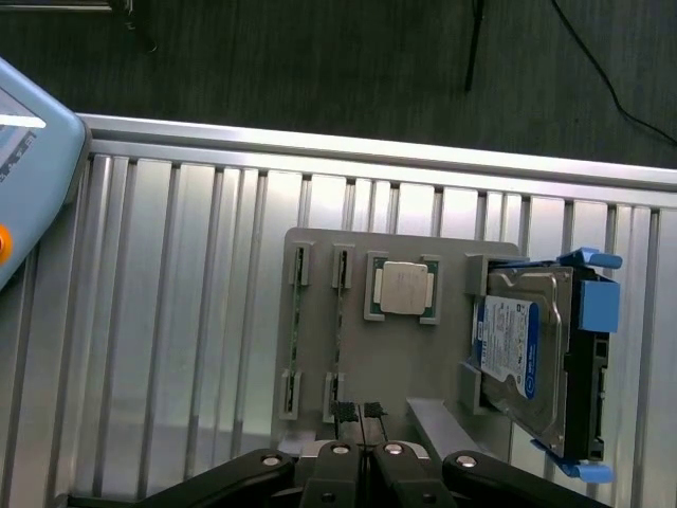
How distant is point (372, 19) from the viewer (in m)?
1.260

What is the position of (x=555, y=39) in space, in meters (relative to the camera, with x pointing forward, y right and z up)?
(1.276, 0.676, 0.679)

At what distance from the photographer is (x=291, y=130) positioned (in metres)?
1.225

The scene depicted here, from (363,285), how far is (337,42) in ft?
3.661

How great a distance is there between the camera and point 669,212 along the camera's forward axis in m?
0.379

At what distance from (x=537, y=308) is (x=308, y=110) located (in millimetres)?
1107

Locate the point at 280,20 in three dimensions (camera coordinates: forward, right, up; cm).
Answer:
(125.2, -17.2, 72.2)

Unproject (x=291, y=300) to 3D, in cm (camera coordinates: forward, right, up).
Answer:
(36.6, -4.0, -3.6)

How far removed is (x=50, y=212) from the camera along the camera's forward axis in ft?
1.095

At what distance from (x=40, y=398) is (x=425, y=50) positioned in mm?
1286

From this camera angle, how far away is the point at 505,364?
0.288m

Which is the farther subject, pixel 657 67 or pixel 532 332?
pixel 657 67

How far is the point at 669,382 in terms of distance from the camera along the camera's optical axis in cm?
37.2

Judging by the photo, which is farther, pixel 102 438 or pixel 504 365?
pixel 102 438

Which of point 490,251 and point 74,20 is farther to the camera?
point 74,20

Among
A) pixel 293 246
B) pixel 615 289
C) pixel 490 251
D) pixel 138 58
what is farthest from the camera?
pixel 138 58

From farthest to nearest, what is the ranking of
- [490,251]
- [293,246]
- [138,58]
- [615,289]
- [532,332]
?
[138,58] → [490,251] → [293,246] → [532,332] → [615,289]

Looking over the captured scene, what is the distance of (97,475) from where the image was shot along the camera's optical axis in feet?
1.197

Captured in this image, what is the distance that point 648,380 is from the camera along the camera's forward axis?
1.221 feet

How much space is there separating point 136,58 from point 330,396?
1.289 m

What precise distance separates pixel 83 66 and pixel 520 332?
4.757 ft

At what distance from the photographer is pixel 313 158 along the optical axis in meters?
0.381

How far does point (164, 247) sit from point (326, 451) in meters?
0.310
